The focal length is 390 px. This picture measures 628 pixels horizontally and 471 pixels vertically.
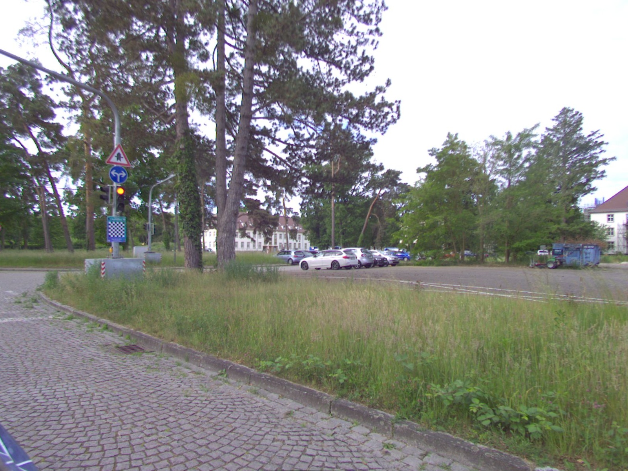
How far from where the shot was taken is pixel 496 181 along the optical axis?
31.9m

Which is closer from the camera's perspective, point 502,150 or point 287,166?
point 287,166

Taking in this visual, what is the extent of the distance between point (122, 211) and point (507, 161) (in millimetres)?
35752

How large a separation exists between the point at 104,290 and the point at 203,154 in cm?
1407

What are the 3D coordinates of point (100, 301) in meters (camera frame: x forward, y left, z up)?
(9.17, 5.08, -1.53)

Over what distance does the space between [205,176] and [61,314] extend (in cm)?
1437

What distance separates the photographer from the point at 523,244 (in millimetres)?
27302

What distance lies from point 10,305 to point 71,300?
7.12 feet

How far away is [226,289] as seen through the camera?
33.9ft

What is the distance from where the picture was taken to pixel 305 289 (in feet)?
34.2

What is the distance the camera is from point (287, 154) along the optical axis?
847 inches

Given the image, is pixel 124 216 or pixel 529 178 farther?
pixel 124 216

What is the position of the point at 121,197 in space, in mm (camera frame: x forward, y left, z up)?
(41546, 20784, 3989)

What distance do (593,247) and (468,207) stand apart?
870 cm

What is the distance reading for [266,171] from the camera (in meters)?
20.7

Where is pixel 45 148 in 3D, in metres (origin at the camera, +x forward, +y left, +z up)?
(37.07, 25.96, 8.21)

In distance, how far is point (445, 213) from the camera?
31.3m

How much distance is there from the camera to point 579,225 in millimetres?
77830

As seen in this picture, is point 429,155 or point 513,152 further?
point 429,155

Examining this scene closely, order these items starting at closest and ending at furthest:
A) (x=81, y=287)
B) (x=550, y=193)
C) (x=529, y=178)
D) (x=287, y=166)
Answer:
1. (x=81, y=287)
2. (x=287, y=166)
3. (x=529, y=178)
4. (x=550, y=193)

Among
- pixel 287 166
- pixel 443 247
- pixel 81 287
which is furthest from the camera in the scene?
pixel 443 247

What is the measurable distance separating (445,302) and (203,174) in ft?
58.4

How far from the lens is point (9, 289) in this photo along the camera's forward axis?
47.9 ft
